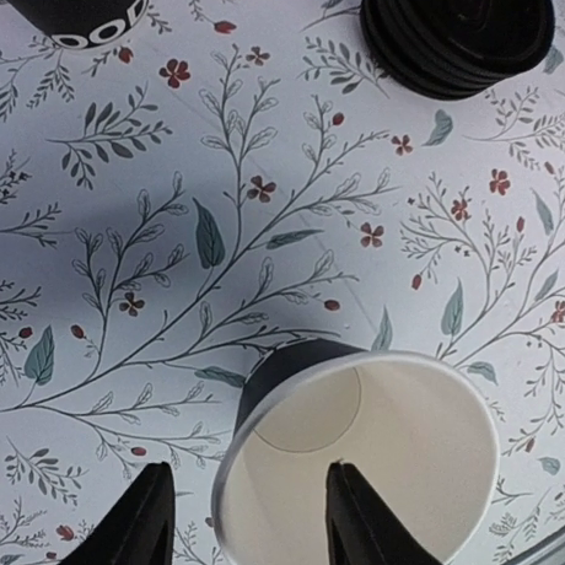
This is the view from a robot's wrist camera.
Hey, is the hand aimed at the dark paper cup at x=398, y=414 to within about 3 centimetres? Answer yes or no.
No.
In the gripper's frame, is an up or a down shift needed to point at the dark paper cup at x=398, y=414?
down
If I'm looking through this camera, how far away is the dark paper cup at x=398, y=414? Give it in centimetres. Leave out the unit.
15.0
